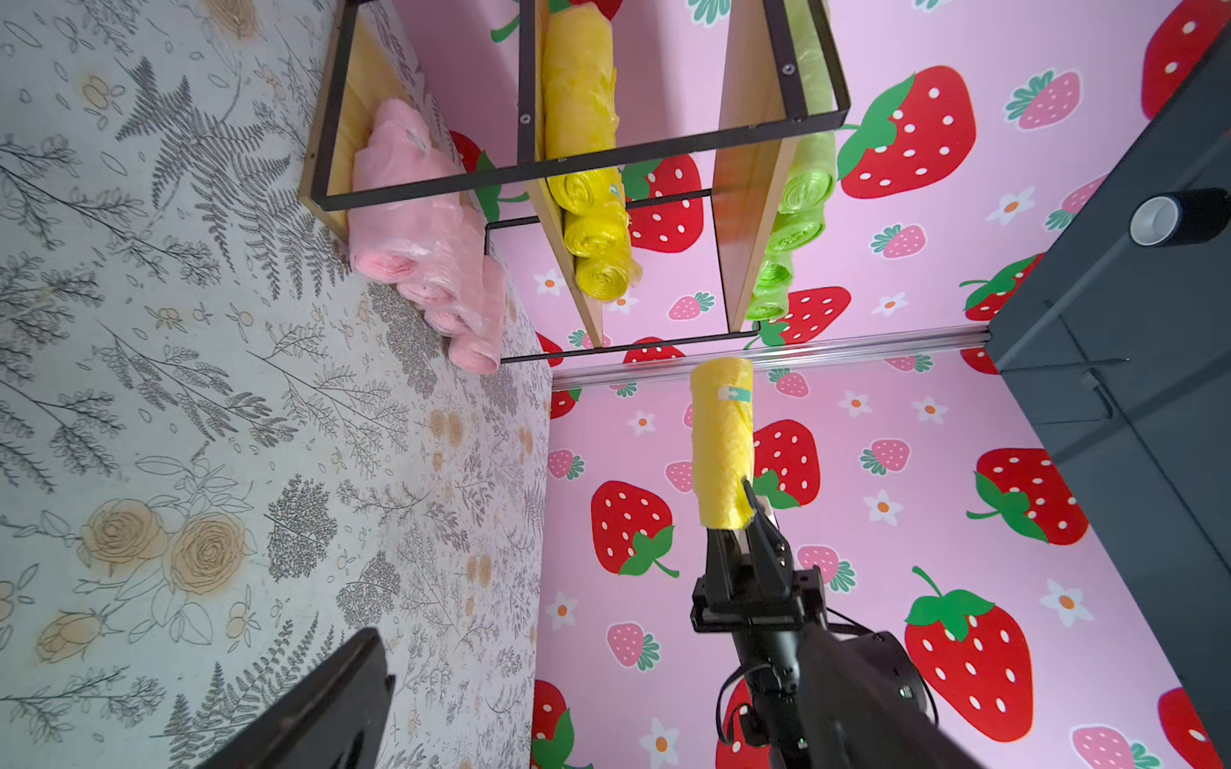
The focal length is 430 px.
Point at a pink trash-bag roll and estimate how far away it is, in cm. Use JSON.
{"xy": [476, 350], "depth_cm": 48.0}
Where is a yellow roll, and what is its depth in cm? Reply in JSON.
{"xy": [720, 377], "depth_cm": 35.1}
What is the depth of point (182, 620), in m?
0.210
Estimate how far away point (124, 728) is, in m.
0.185
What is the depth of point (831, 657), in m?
0.082
